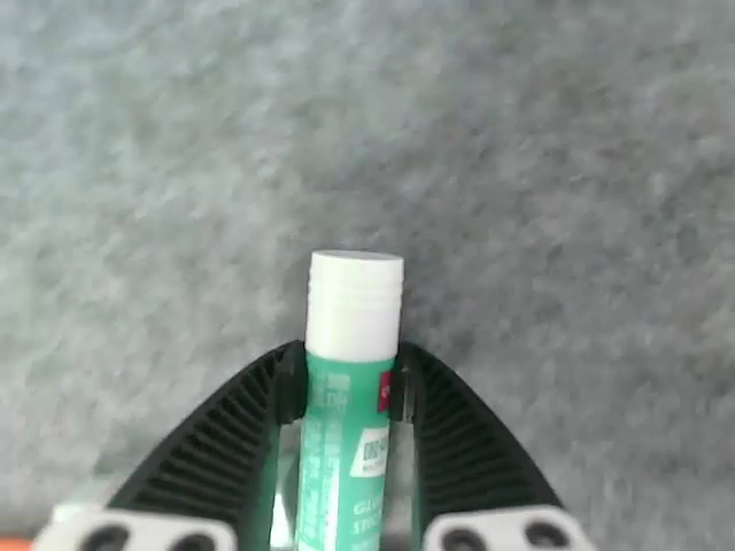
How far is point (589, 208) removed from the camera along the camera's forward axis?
12.3cm

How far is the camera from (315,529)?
12.0cm

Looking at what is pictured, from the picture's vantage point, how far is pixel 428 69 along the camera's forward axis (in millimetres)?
122

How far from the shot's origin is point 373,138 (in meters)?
0.12

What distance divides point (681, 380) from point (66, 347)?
0.521 ft

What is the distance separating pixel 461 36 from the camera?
12.0 centimetres

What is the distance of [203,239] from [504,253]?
0.249 feet

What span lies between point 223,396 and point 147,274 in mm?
48

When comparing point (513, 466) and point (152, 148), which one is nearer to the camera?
point (513, 466)

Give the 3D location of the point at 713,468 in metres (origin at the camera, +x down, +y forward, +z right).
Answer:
(0.048, 0.129, 0.083)

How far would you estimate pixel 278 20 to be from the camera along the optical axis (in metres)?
0.12

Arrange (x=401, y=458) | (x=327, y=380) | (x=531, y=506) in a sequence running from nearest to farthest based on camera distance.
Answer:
1. (x=531, y=506)
2. (x=327, y=380)
3. (x=401, y=458)

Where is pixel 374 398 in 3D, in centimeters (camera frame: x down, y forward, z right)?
(2.8, 11.7, -0.1)

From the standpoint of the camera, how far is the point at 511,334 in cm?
12.9

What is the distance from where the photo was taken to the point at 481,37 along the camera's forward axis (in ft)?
0.39

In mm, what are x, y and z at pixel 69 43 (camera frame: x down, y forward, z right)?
(-58, 128, -77)

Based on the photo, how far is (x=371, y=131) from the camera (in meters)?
0.12

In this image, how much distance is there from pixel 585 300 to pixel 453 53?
0.07 metres

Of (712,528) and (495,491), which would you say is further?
(712,528)

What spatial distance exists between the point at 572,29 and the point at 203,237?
101mm

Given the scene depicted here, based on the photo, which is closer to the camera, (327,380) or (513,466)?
(513,466)

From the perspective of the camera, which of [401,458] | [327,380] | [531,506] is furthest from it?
[401,458]

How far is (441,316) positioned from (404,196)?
0.102 ft
